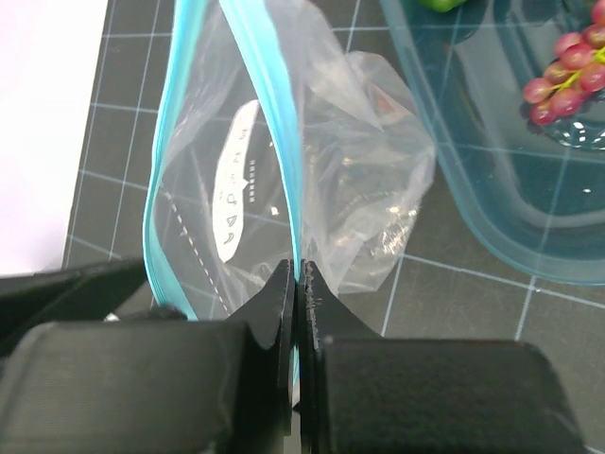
**Depth to the spot at (445,39), please. Answer in a sentence.**
The spot at (445,39) sits 342 millimetres from the camera.

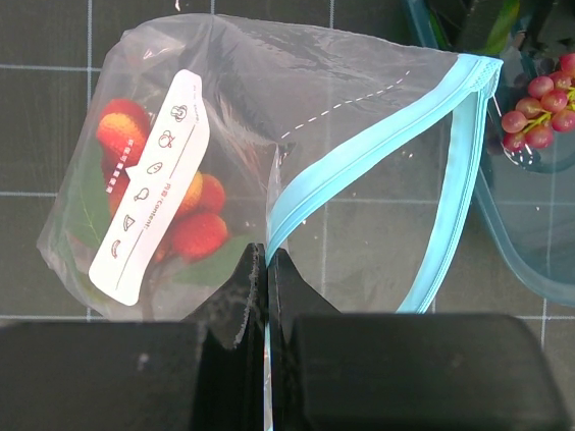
**Depth to the spot at (74,273), please. Answer in a sentence.**
The spot at (74,273) sits 339 millimetres from the camera.

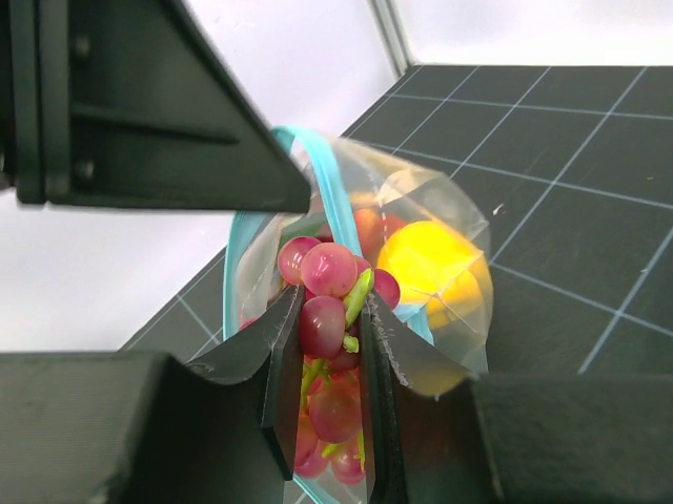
**Depth to the spot at (646,275), please. Answer in a sentence.**
The spot at (646,275) sits 298 millimetres from the camera.

